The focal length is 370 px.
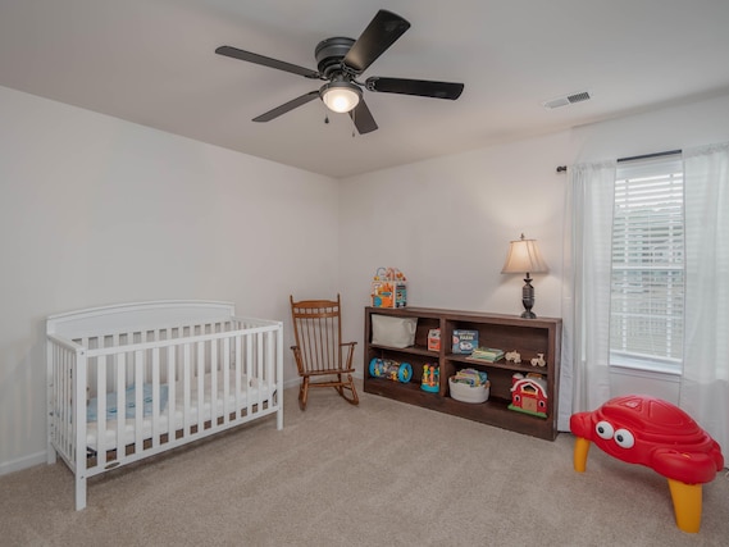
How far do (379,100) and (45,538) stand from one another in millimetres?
2922

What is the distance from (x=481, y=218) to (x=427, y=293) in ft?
2.97

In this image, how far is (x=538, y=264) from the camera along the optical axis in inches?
116

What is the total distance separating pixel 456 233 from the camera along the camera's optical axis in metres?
3.58

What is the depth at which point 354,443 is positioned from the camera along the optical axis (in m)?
2.65

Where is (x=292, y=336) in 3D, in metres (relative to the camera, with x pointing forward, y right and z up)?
(4.00, -0.78, -0.68)

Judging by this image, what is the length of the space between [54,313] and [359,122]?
2.33 meters

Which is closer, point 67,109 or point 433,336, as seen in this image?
point 67,109

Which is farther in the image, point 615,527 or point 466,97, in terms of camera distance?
point 466,97

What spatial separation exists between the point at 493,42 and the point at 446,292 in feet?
7.36

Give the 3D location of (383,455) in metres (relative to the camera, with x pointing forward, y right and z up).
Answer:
(2.49, 0.13, -1.22)

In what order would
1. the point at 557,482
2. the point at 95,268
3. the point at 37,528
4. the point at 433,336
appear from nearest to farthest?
the point at 37,528 → the point at 557,482 → the point at 95,268 → the point at 433,336

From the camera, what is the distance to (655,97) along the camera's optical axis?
96.1 inches

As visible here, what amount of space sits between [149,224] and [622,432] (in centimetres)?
345

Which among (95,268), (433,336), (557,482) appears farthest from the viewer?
(433,336)

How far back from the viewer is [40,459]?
2.37 m

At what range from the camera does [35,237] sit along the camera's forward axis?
7.74 feet

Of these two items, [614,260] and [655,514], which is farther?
[614,260]

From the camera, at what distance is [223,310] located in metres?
3.31

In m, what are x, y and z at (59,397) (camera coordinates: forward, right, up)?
(2.25, -1.88, -0.76)

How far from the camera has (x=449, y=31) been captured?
5.73ft

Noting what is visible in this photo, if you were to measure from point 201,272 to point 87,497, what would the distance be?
175 centimetres

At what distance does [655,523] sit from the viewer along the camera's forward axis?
186 cm
